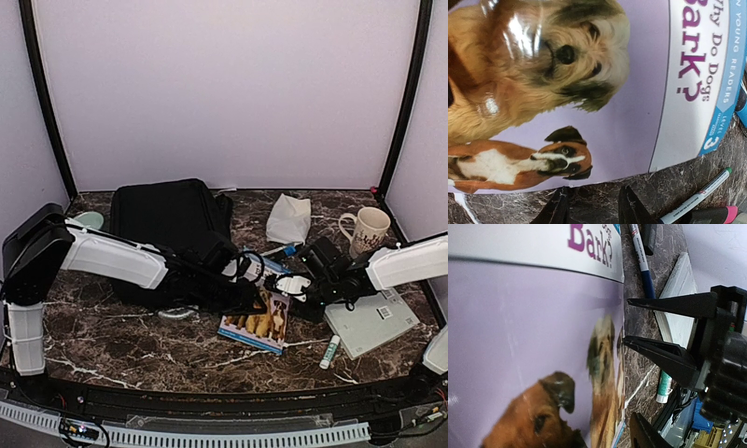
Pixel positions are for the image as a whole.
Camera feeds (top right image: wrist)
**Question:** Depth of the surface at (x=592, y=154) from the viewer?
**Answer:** 0.081 metres.

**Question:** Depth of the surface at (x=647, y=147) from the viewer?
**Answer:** 0.087 metres.

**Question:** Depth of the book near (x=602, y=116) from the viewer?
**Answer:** 0.073 metres.

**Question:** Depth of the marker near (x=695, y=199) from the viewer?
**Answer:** 0.110 metres.

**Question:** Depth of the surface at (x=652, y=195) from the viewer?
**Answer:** 0.109 metres.

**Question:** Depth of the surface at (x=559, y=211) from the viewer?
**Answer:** 0.072 metres.

